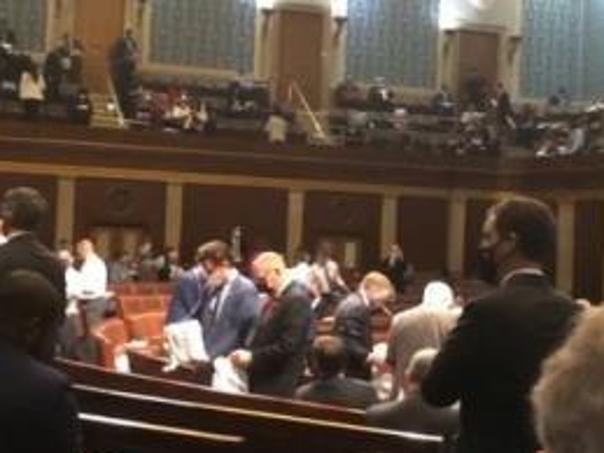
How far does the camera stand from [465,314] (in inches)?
141

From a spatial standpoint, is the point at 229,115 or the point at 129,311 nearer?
the point at 129,311

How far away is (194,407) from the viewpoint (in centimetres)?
456

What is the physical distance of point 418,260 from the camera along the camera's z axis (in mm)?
22822

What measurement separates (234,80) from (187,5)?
1646mm

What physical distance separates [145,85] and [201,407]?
19.9m

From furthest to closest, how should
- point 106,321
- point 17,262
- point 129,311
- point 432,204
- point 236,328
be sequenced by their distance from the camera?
point 432,204
point 129,311
point 106,321
point 236,328
point 17,262

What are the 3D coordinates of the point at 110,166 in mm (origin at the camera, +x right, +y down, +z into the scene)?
(-2887, -901, 20110)

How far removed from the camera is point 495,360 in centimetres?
351

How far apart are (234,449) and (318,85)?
22.7 meters

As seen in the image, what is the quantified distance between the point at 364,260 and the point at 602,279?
4.07 meters

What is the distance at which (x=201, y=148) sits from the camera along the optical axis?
815 inches

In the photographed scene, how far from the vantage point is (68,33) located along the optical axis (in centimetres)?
2418

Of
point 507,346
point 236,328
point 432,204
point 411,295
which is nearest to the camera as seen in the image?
point 507,346

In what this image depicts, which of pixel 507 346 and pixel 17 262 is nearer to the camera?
pixel 507 346

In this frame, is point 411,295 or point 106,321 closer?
point 106,321

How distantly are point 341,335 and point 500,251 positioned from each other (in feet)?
14.6

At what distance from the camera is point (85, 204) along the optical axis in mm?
20088

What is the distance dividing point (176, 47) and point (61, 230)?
6109 mm

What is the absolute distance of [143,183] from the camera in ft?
67.1

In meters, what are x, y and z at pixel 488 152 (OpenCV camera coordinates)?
(3.24, -1.28, 22.82)

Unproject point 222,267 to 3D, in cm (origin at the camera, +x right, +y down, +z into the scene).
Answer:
(-51, 26, 859)

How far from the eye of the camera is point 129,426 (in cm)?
384
